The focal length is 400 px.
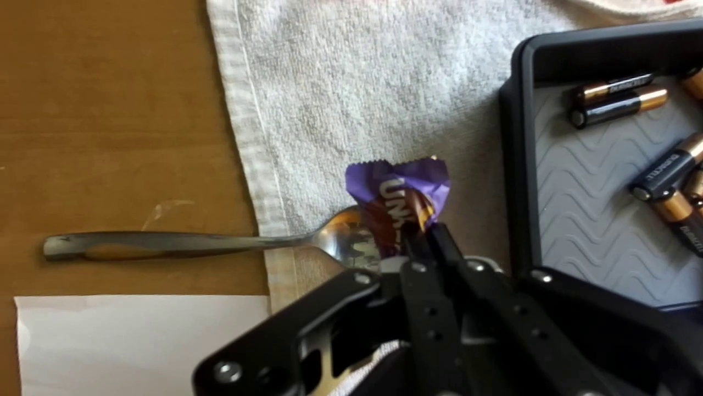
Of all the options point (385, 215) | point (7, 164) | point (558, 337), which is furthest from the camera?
point (7, 164)

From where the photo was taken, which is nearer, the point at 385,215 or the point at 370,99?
the point at 385,215

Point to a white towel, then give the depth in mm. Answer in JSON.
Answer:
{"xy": [351, 82], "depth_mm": 220}

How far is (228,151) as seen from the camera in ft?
0.722

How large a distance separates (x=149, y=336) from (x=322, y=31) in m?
0.193

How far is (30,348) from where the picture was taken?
222 millimetres

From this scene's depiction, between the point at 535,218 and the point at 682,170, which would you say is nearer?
the point at 535,218

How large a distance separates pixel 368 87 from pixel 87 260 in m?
0.180

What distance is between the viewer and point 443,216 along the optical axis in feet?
0.753

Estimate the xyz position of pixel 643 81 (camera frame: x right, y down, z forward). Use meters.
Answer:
(0.156, -0.065, 0.218)

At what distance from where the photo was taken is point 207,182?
220 mm

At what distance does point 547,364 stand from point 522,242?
0.127 meters

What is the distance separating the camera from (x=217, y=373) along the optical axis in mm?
84

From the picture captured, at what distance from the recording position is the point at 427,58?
22.1 cm

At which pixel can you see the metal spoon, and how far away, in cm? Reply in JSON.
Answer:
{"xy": [182, 245], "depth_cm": 21.9}

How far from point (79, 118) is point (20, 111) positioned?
0.030 m

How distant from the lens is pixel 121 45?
0.693ft

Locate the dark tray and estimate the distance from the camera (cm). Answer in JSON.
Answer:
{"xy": [520, 165], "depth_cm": 18.7}

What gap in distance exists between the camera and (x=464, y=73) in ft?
0.734

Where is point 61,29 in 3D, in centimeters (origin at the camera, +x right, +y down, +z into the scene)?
(-15.2, -8.9, 20.9)

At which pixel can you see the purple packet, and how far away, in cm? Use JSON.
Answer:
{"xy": [384, 192], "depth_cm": 16.4}
